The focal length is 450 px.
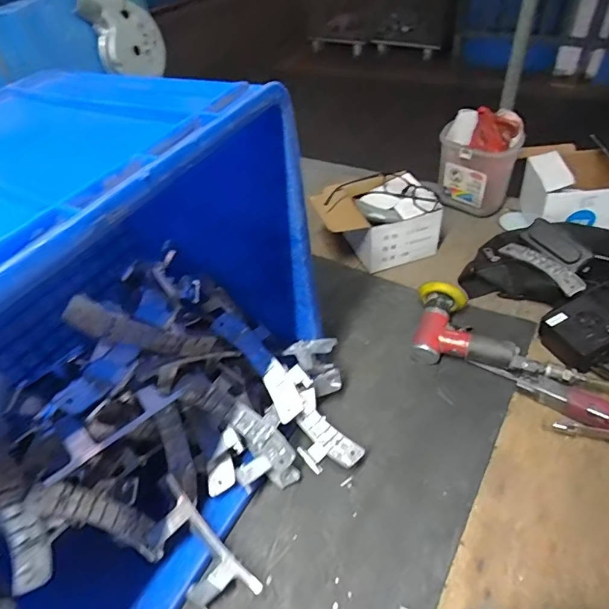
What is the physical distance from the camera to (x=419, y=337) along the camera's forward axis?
64.5cm

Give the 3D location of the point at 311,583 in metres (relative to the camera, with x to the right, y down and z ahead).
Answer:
(0.007, 0.290, 0.465)

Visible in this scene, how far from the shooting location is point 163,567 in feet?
1.563

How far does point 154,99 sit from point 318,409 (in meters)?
0.391

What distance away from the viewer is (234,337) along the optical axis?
0.549 m

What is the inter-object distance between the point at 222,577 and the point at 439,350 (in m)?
0.387

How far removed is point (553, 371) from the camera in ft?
1.859

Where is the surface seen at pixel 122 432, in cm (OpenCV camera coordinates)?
(-17.7, 12.5, 43.5)

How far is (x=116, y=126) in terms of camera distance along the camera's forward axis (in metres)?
0.342

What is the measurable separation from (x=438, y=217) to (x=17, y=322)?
62.3 centimetres

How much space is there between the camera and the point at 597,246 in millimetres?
664

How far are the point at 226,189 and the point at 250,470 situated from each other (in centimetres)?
32.2

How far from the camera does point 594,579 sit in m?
0.431

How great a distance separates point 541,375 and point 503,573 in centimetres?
24.0

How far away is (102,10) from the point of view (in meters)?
0.816

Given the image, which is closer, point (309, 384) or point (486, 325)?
point (309, 384)

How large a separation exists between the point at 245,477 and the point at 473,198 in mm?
656

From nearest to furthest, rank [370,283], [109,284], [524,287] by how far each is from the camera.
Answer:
[109,284] < [524,287] < [370,283]

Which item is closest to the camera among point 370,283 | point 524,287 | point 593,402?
point 593,402

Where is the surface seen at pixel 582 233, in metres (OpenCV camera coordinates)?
(0.419, -0.108, 0.675)

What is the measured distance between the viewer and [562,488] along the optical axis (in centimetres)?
49.5

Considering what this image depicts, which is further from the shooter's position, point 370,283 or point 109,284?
point 370,283

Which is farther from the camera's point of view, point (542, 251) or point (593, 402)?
point (542, 251)
